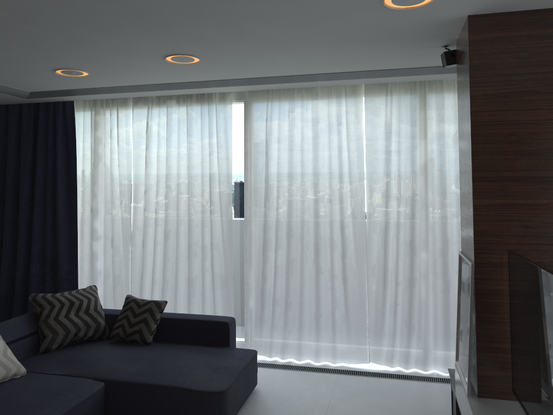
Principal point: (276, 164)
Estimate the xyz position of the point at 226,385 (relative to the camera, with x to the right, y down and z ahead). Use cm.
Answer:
(-34, 148, 320)

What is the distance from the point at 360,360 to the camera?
14.1ft

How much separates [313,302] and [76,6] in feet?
10.5

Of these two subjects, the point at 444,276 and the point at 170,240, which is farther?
the point at 170,240

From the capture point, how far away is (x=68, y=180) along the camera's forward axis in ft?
16.7

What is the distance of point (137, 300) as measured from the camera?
13.7 feet

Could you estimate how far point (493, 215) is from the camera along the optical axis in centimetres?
254

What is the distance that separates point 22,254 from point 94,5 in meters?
3.70

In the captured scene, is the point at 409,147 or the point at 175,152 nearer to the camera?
the point at 409,147

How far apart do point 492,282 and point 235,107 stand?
120 inches

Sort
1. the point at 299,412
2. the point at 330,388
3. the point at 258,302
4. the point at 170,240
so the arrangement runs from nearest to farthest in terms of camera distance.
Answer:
the point at 299,412 < the point at 330,388 < the point at 258,302 < the point at 170,240

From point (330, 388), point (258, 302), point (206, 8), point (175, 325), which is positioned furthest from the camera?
point (258, 302)

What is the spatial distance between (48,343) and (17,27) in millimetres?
2458

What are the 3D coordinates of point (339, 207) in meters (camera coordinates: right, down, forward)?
(0.58, 0.39, 4.37)

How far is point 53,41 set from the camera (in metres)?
3.03

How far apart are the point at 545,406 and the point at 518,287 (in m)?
0.53

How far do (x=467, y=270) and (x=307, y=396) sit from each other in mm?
1760

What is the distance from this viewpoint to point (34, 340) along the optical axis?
12.5 ft

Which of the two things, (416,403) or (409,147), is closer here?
(416,403)

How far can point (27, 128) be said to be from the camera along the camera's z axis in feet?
17.1

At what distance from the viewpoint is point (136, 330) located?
156 inches

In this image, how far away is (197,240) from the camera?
4.80 m

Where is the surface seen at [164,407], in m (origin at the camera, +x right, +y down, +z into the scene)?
(-0.74, 1.62, 3.18)
